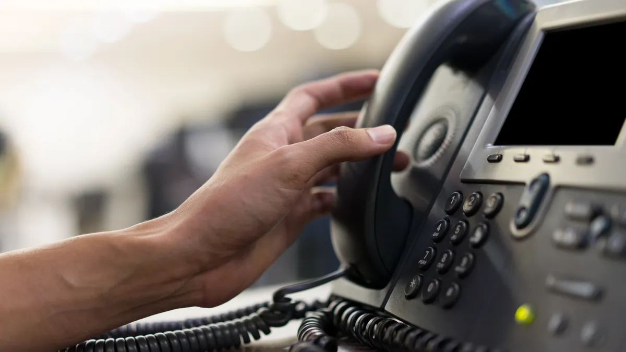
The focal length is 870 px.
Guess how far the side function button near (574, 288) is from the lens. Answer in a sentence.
It's 17.5 inches away.
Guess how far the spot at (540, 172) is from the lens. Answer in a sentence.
It's 19.2 inches away.
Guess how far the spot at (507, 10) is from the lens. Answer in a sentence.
It's 23.6 inches away.
